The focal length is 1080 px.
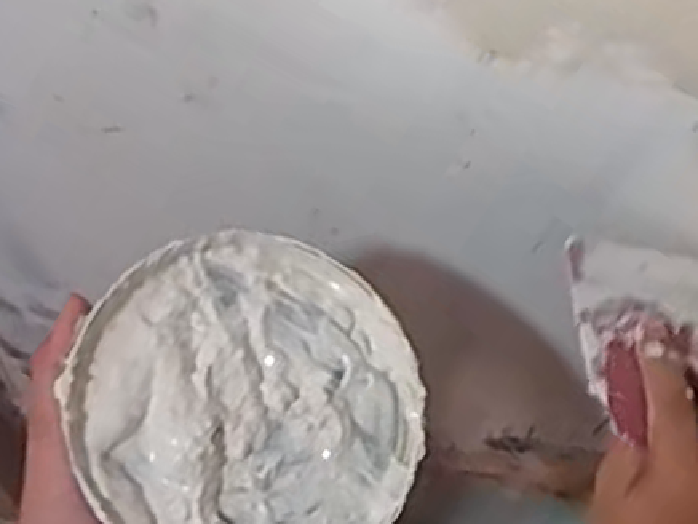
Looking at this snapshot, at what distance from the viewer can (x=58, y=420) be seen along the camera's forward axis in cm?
43.2

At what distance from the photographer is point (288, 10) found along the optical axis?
46.5 cm

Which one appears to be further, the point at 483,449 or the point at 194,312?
the point at 483,449

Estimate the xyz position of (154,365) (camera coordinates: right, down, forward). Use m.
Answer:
(-0.081, 0.043, 0.453)

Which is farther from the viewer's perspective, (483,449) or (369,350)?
(483,449)

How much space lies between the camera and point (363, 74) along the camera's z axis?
495mm

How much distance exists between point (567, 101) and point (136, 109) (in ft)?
0.71

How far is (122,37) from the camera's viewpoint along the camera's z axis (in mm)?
502

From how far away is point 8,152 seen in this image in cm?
61.4

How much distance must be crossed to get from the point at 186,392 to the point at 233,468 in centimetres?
3.8

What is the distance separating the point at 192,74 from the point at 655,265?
0.830 ft

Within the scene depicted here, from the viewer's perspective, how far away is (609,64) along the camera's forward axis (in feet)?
1.52

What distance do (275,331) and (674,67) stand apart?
0.683 ft

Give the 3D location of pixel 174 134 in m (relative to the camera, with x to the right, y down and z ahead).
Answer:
(-0.091, -0.066, 0.564)

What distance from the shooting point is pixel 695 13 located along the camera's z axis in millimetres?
425

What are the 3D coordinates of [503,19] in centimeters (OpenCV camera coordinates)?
(6.5, -10.1, 44.9)

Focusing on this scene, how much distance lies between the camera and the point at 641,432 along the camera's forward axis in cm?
52.1

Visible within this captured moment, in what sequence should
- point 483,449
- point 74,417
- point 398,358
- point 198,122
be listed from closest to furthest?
point 74,417
point 398,358
point 198,122
point 483,449

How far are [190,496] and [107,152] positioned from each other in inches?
8.82

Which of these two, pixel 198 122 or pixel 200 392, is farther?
pixel 198 122

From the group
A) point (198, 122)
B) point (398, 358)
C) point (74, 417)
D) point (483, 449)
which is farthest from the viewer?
point (483, 449)

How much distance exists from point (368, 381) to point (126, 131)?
7.61 inches

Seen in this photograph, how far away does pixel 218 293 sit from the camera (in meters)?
0.48
